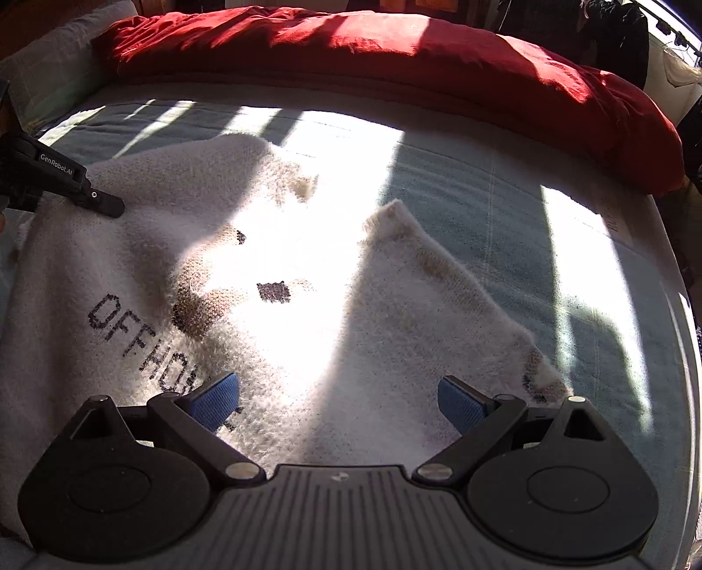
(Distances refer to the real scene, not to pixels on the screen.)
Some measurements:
Next, the distance between the spot at pixel column 220, row 41 and the spot at pixel column 475, row 68.
Answer:
approx 600 mm
How distant is the spot at pixel column 476, row 325 from the spot at pixel column 496, row 407?
Answer:
Approximately 207 mm.
Depth estimate for the spot at pixel column 481, row 177, please.
Answer:
It's about 418 mm away.
Could you work out the distance between the spot at pixel column 142, row 54 and the spot at pixel column 481, row 177?
Answer:
Close to 1014 mm.
which is nearer, the spot at pixel column 460, row 348 or the spot at pixel column 142, row 54
Answer:
the spot at pixel column 460, row 348
Which object has the greater depth, the spot at pixel column 476, row 325 or the spot at pixel column 475, row 68?
Answer:
The spot at pixel column 475, row 68 is deeper.
